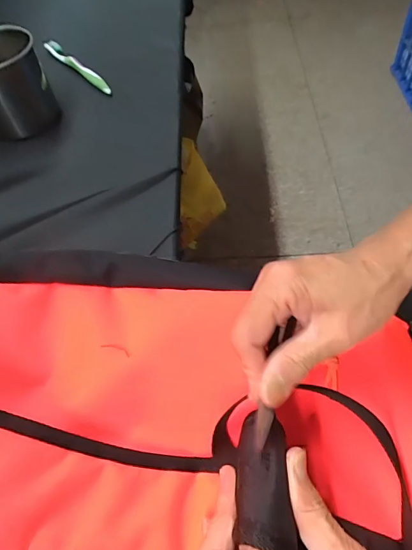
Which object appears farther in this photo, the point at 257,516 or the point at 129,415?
the point at 129,415

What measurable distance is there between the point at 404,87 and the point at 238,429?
74.47 inches

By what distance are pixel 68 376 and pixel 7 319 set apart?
67 mm

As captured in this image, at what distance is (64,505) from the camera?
233mm

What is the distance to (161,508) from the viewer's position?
0.808 feet

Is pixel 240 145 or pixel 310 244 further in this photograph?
pixel 240 145

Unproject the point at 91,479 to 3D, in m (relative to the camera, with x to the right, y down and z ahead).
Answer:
(-0.073, 0.130, 0.245)

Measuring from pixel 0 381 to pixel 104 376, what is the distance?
7.6 centimetres

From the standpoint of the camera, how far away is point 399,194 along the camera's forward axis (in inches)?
54.60

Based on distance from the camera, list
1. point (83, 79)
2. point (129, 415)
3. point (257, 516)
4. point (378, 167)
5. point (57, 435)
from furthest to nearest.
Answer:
point (378, 167) → point (83, 79) → point (129, 415) → point (57, 435) → point (257, 516)

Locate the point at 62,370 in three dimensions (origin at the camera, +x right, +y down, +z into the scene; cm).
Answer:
(-10.7, 7.1, 28.9)

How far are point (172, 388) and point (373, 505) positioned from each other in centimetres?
15.5

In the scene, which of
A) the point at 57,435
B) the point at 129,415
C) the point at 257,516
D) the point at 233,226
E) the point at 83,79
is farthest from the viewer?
the point at 233,226

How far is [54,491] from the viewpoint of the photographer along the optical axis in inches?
9.26

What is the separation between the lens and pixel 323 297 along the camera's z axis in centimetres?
22.1

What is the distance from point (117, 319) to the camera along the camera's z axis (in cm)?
30.5

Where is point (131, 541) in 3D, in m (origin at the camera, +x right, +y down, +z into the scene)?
(-0.045, 0.161, 0.234)

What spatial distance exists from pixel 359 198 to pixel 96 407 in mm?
1341

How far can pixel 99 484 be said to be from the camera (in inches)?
9.66

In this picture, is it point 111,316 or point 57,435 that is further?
point 111,316

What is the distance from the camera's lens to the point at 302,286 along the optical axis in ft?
0.726

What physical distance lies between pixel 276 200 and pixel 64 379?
122.8 cm

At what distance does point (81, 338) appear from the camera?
0.297 m
